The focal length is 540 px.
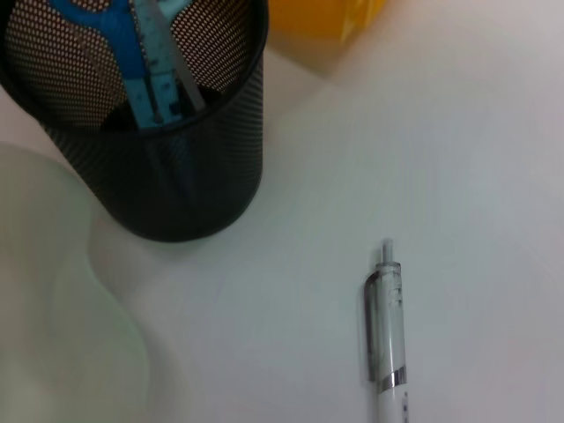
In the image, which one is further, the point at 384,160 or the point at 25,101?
the point at 384,160

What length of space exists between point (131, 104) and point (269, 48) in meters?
0.107

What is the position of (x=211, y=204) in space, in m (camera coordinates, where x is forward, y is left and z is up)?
(0.218, 0.027, 0.004)

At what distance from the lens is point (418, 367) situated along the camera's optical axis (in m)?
0.229

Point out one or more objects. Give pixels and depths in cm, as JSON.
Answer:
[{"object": "pen", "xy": [385, 345], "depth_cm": 22.5}]

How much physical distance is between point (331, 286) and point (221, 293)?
49 mm

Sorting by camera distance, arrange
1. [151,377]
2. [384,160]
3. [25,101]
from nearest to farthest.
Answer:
[25,101] < [151,377] < [384,160]

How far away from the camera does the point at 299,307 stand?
0.776 feet

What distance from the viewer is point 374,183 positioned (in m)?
0.258

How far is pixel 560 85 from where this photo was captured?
28.0cm

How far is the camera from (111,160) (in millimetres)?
166

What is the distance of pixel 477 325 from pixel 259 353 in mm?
95

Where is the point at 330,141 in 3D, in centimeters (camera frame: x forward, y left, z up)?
(26.6, -2.6, 3.6)

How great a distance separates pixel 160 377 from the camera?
22.6cm

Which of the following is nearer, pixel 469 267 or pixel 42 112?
pixel 42 112

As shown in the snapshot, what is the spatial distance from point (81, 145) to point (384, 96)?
16.7cm

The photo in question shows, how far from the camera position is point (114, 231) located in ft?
0.812

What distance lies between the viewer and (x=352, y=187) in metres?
0.258
